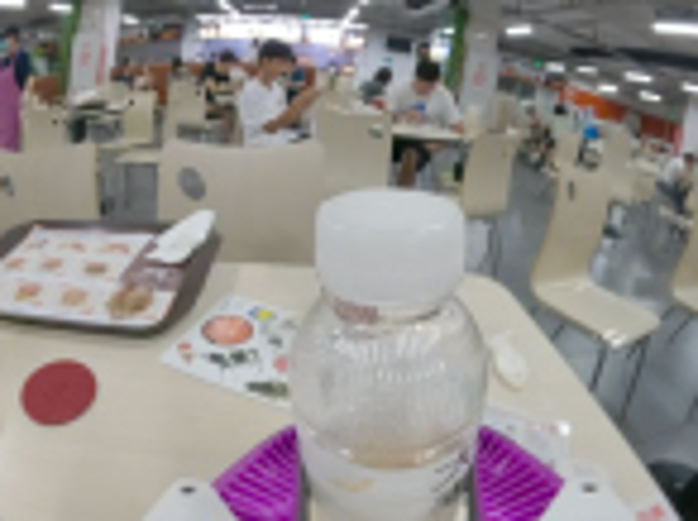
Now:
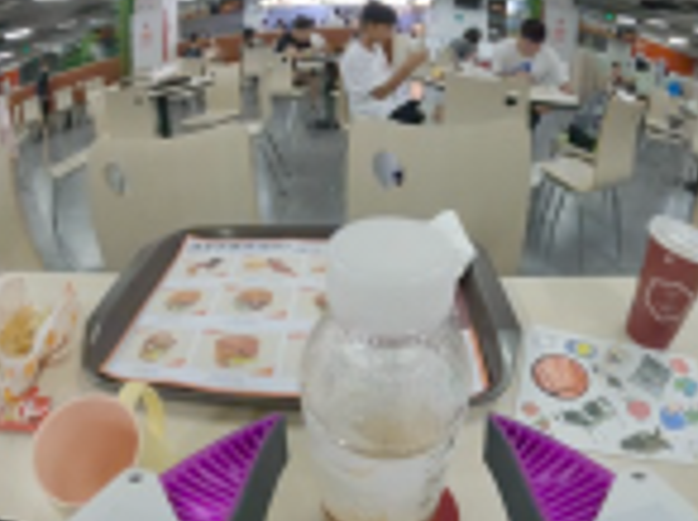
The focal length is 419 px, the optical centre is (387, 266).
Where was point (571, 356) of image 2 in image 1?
[247, 318]
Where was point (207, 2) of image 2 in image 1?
[149, 27]
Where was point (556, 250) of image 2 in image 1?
hidden
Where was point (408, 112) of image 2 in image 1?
hidden
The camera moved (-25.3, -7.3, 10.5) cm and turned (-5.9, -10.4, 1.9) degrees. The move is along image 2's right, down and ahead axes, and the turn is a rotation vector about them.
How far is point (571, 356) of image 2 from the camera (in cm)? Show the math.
In image 1: (247, 318)
Lens distortion: too large to triangulate
Estimated depth ≈ 37.8 cm
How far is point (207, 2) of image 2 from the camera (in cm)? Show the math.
In image 1: (149, 27)
Lens distortion: too large to triangulate
Estimated depth ≈ 602.2 cm
